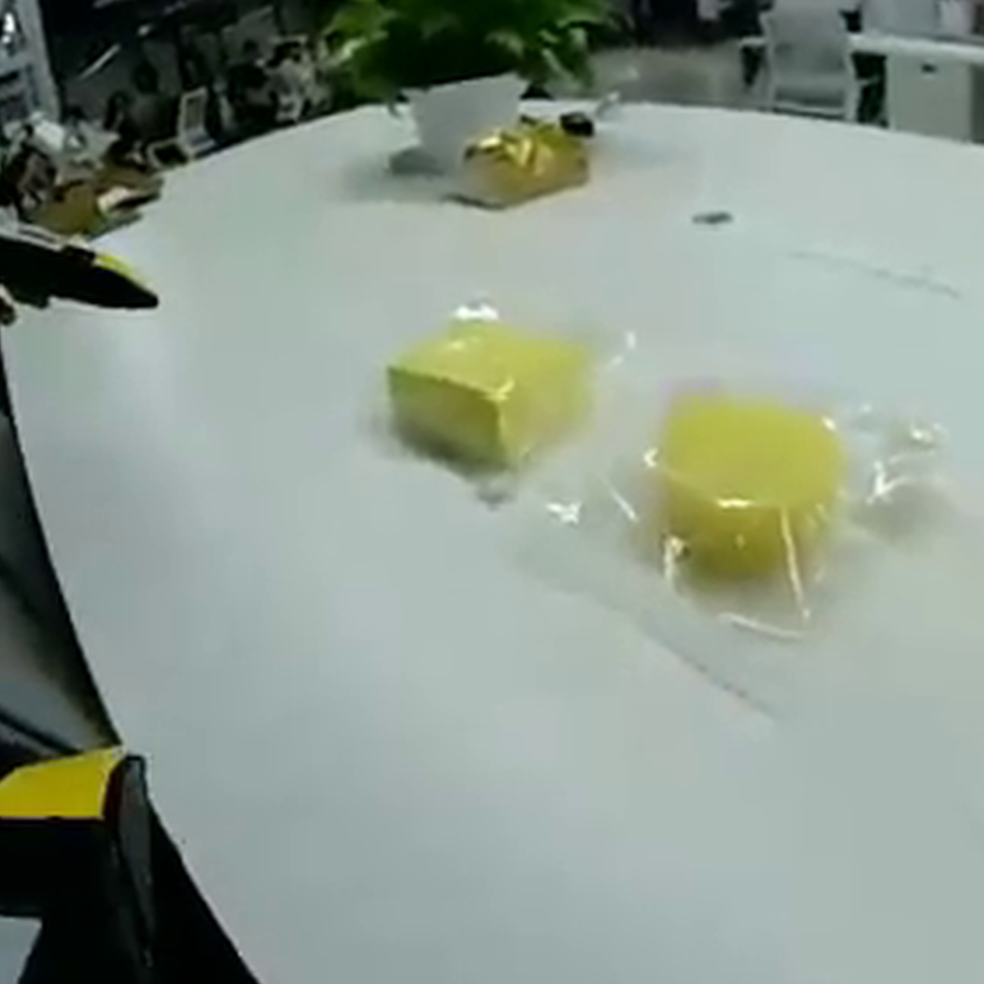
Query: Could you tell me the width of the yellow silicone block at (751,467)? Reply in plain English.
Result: From the image, the width of the yellow silicone block at (751,467) is estimated at 6.9 cm.
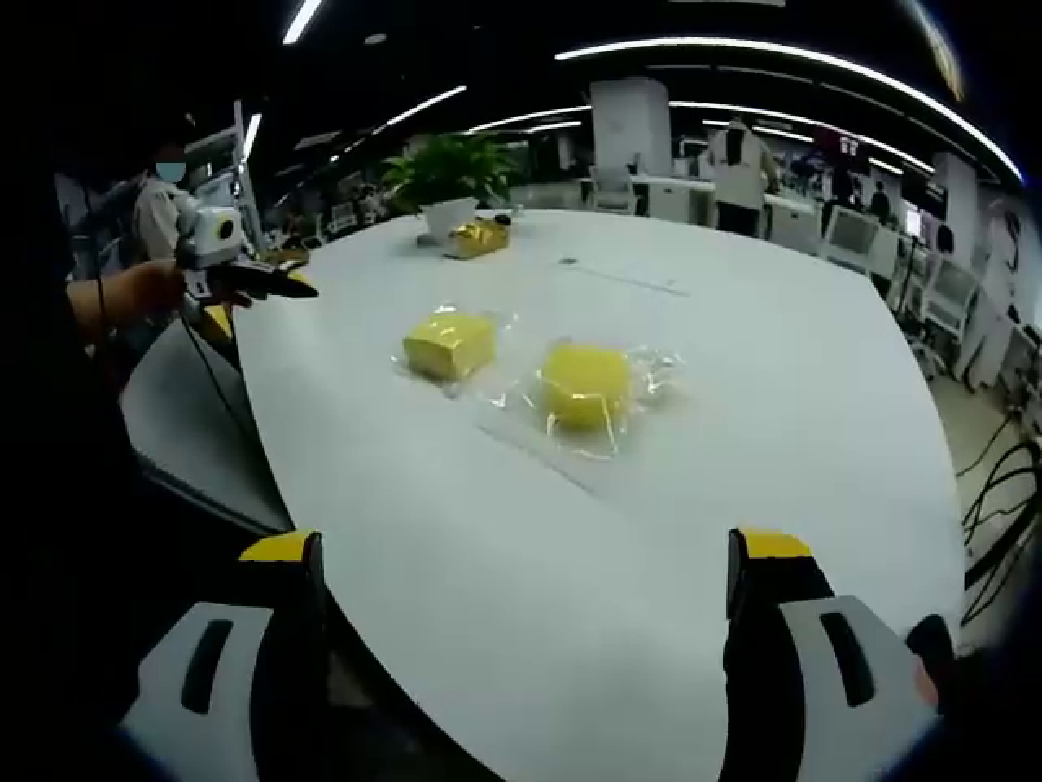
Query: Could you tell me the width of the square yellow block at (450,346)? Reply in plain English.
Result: From the image, the width of the square yellow block at (450,346) is estimated at 10.2 cm.
